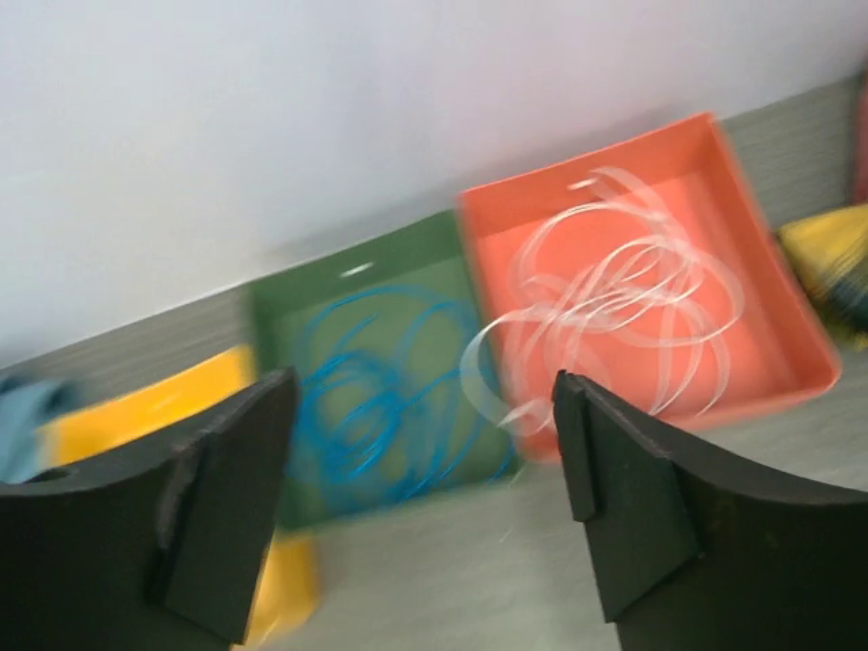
### Pulling the orange tray at (780,292) toward the side edge of the photo it's farthest from: right or left?
Left.

### If a marble started at the orange tray at (780,292) and rolled straight toward the right edge of the photo, would it cross the photo's centre line?
No.

